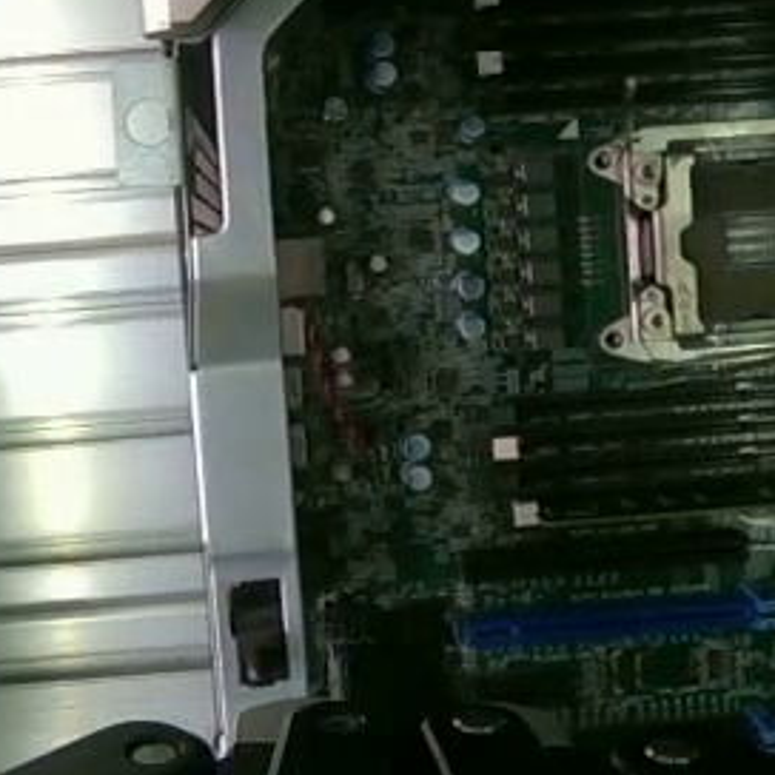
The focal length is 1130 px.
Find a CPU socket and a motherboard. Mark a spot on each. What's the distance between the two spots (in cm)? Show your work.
CPU socket: at (753, 217), depth ≈ 35.0 cm
Motherboard: at (739, 303), depth ≈ 35.1 cm
Difference across the image ≈ 2.7 cm
Depth difference = 35.1 - 35.0 = 0.1 cm
Distance = √(difference across the image² + depth difference²) = √(2.7² + 0.1²) = 2.7 cm
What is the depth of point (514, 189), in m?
0.350
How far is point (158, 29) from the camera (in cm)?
20.9
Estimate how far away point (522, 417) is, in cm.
34.1
